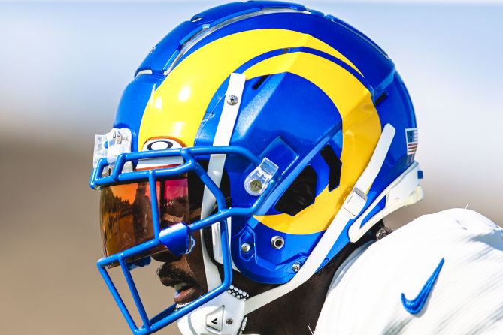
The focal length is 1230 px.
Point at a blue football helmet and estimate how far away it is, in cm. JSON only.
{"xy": [249, 157], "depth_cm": 118.9}
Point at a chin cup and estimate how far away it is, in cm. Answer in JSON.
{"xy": [215, 321], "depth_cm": 121.9}
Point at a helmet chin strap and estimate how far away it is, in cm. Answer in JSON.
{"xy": [231, 300], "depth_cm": 121.8}
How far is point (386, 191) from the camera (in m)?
1.224
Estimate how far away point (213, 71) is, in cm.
121.5
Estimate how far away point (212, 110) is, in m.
1.210
